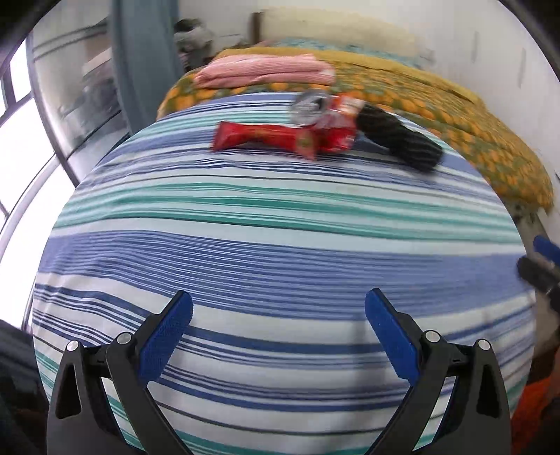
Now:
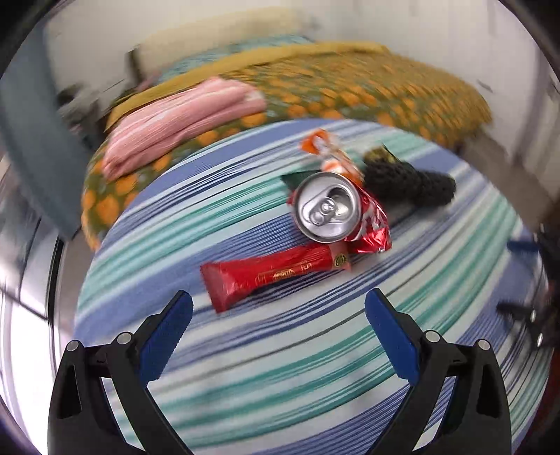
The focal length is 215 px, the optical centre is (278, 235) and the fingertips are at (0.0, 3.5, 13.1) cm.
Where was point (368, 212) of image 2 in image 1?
[333, 112]
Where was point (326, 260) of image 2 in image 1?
[295, 137]
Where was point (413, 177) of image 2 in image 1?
[396, 124]
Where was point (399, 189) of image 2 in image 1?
[381, 127]
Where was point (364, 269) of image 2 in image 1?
[324, 163]
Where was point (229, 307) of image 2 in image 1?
[222, 150]
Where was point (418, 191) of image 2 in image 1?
[397, 136]
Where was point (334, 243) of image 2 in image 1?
[304, 129]
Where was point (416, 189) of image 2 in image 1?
[395, 133]
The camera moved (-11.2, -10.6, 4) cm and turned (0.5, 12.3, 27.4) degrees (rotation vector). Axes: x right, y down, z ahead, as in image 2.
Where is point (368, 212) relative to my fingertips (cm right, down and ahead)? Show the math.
Match in image 1: (333, 112)
Lens distortion: large, but it has little effect on this depth
Without the rotation = (333, 112) rotated by (-0.5, -12.3, -27.4) degrees = (226, 114)
Disparity in x = 226 − 368 = -142 px
Pixels from centre = 226 − 278 = -52 px
Depth = (focal length × move right − pixels from centre × move ahead) / disparity = (215 × (-11.2) − (-52) × 4) / (-142) = (-2408 − (-208)) / (-142) = -2200 / (-142) = 15.5 cm
Right of the camera ≈ 6.9 cm
Down from the camera ≈ -1.7 cm
Offset = (right, down, depth) − fingertips = (6.9, -1.7, 15.5) − (0.0, 3.5, 13.1) = (6.9, -5.2, 2.4) cm
Between the fingers? no
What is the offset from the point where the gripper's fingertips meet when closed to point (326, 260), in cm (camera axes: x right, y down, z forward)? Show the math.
Match in image 1: (295, 137)
Lens distortion: small
Without the rotation = (295, 137) rotated by (-0.5, -12.3, -27.4) degrees = (202, 151)
Disparity in x = 202 − 326 = -124 px
Pixels from centre = 202 − 278 = -76 px
Depth = (focal length × move right − pixels from centre × move ahead) / disparity = (215 × (-11.2) − (-76) × 4) / (-124) = (-2408 − (-304)) / (-124) = -2104 / (-124) = 17.0 cm
Right of the camera ≈ 3.9 cm
Down from the camera ≈ 2.1 cm
Offset = (right, down, depth) − fingertips = (3.9, 2.1, 17.0) − (0.0, 3.5, 13.1) = (3.9, -1.4, 3.9) cm
Between the fingers? no
